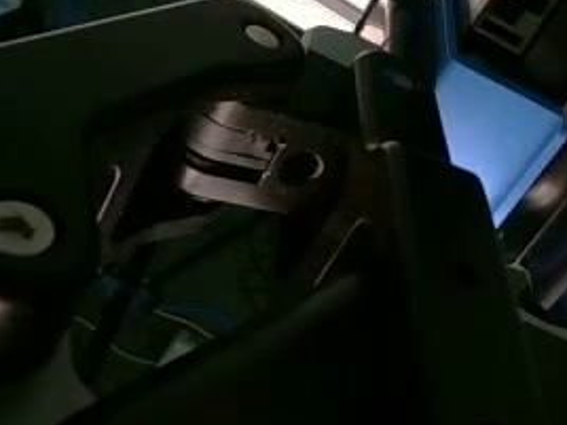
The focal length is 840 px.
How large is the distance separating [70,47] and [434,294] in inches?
1.88

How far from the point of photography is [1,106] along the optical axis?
83 mm

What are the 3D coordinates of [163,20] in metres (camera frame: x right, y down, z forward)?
(-0.015, -0.024, 0.104)

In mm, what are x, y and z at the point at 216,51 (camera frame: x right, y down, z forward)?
(-8, -20, 104)

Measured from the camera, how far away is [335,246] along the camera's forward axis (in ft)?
0.325

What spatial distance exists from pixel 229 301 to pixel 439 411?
4.846 ft

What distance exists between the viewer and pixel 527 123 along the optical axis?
0.414ft

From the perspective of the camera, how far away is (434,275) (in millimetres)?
81

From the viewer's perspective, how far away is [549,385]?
85mm

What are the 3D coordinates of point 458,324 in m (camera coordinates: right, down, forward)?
(0.016, 0.010, 0.077)

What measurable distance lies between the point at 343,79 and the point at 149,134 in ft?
0.103

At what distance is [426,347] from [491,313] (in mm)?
10

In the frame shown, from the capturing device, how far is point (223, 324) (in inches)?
61.66

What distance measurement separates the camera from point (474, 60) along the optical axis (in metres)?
0.126

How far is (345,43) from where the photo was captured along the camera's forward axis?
12.5 centimetres

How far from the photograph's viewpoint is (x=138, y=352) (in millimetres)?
1636

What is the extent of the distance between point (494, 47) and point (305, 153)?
39 millimetres

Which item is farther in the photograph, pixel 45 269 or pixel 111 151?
pixel 111 151

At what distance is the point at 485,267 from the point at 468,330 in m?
0.011
